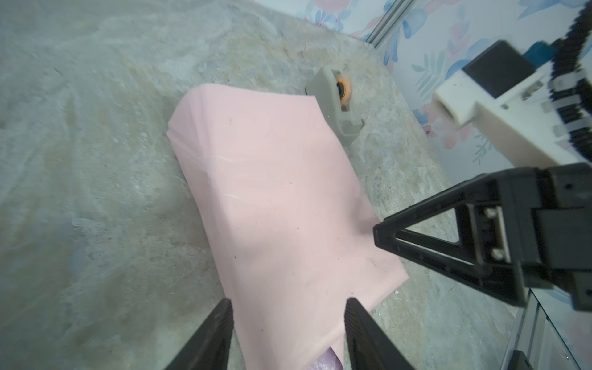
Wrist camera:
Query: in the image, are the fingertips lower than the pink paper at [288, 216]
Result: yes
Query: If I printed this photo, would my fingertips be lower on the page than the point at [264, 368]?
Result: no
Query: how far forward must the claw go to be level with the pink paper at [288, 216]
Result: 2.8 inches
